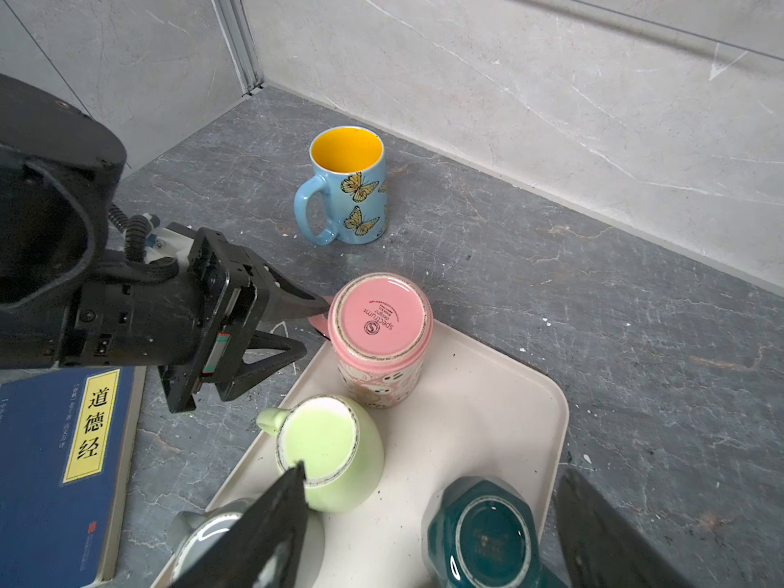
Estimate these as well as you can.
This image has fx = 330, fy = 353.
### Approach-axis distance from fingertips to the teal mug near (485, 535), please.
5.8 centimeters.

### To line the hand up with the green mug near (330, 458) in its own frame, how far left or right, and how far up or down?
Left 7.4 centimeters, down 10.6 centimeters.

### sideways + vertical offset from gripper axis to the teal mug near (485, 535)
Right 2.9 centimeters, down 12.8 centimeters.

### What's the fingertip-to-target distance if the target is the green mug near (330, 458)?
15.8 centimeters.

